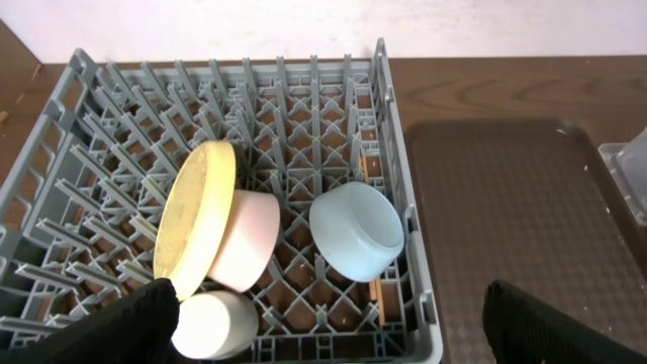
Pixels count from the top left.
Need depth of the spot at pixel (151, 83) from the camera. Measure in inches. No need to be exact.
~22in

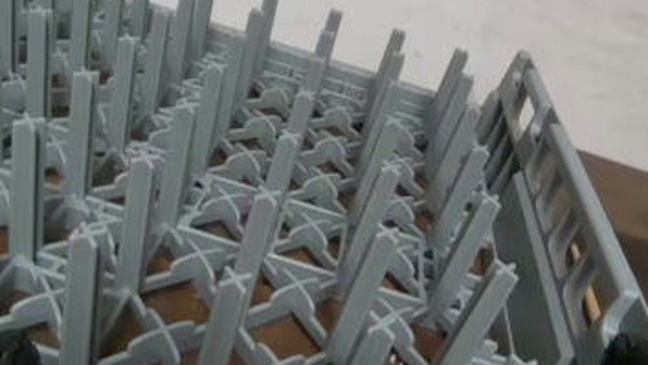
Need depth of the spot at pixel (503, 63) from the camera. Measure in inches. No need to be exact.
~23in

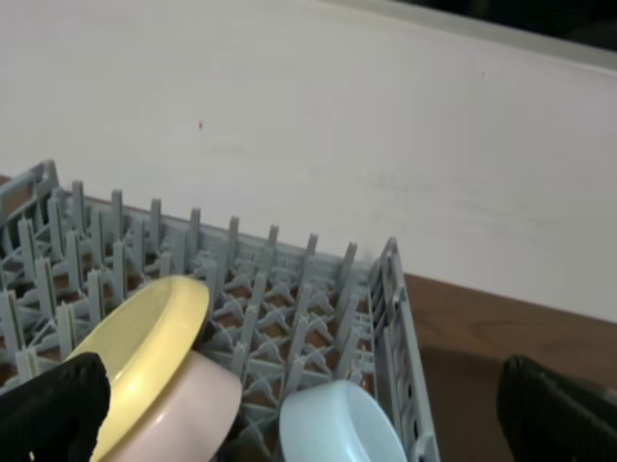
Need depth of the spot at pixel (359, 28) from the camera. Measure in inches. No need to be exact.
~21in

